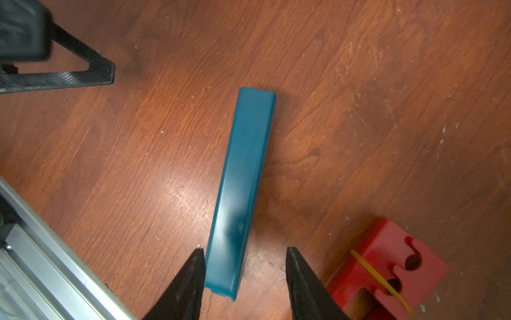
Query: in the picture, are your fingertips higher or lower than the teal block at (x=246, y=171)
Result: In the picture, the fingertips appear lower than the teal block at (x=246, y=171).
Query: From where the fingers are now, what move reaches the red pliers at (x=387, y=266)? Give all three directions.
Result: To get to the red pliers at (x=387, y=266): 9.3 cm right, 2.7 cm down and 1.6 cm forward.
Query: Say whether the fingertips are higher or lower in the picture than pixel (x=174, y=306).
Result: The fingertips are higher in the picture.
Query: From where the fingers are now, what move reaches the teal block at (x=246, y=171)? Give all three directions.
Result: To get to the teal block at (x=246, y=171): 0.3 cm left, 2.5 cm up and 4.4 cm forward.
